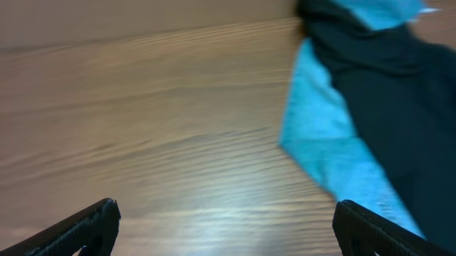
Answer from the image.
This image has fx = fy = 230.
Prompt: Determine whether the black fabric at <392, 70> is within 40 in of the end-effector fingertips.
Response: Yes

